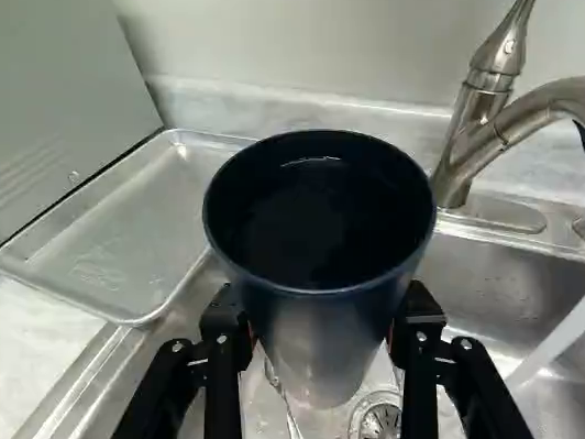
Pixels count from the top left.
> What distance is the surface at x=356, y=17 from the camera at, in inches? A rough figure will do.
13
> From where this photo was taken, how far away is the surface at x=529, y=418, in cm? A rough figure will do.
31
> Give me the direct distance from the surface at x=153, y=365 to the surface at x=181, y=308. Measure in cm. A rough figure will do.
17
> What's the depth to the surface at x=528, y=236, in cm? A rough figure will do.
29
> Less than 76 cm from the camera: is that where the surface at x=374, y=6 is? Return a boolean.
true
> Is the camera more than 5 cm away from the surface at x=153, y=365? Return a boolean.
true
